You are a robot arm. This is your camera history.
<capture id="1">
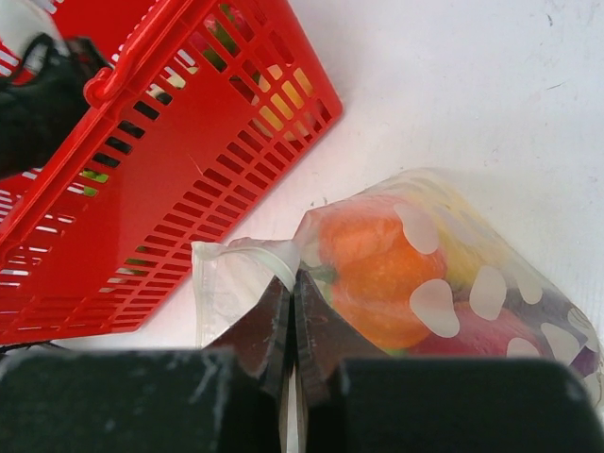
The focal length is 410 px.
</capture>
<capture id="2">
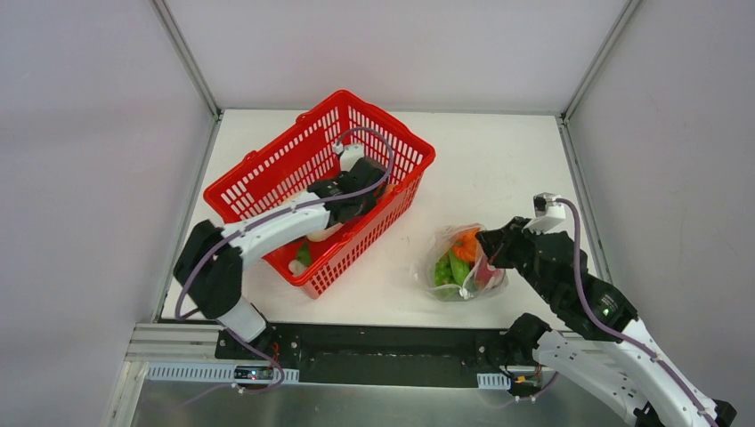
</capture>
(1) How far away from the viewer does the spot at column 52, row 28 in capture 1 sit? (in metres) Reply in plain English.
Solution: About 0.301 meters.
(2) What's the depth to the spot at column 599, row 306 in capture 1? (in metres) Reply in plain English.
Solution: About 0.301 meters from the camera.
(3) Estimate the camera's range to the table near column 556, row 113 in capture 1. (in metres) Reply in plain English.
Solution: I'd say 0.352 meters.
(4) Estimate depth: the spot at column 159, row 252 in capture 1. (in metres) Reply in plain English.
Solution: Roughly 0.420 meters from the viewpoint.
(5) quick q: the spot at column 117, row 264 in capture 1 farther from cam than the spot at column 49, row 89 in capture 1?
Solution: yes
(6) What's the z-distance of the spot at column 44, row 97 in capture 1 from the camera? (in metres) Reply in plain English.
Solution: Roughly 0.283 meters from the viewpoint.
